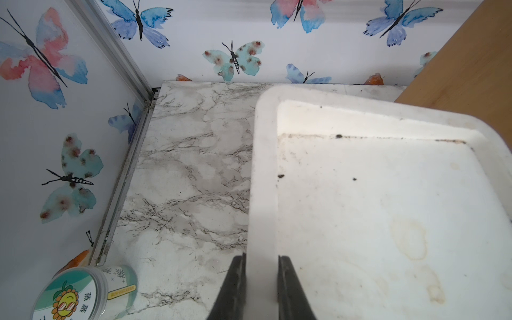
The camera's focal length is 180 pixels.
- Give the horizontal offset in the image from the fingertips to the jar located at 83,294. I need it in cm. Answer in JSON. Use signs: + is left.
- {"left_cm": 22.7}
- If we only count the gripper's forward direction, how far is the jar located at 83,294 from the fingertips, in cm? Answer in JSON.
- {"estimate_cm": 7.2}
